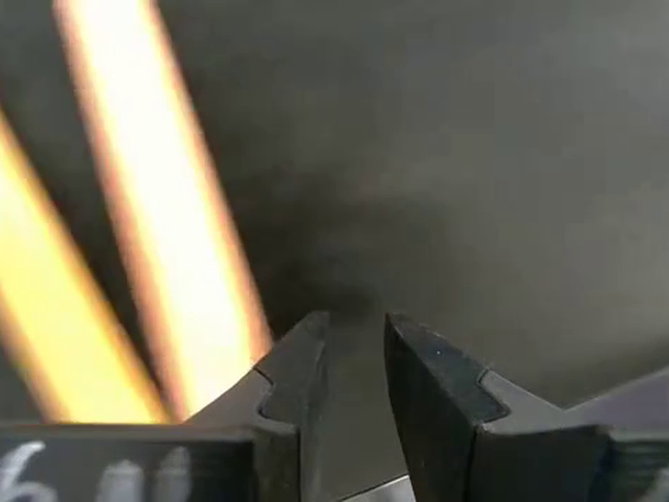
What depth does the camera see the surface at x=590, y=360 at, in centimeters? 14.5 cm.
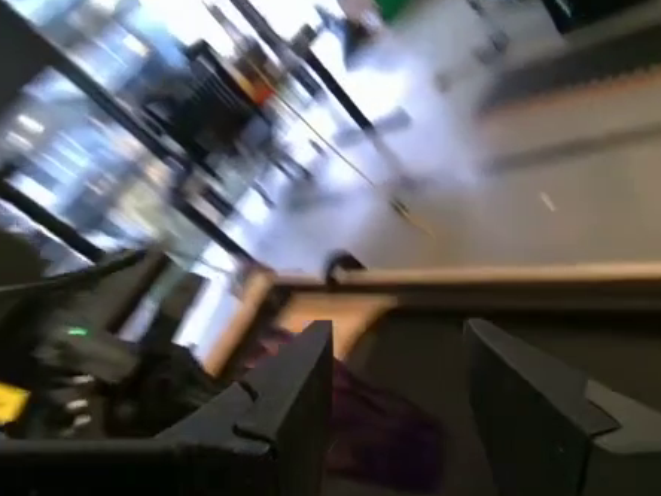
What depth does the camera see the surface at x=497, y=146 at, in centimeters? 233.7 cm.
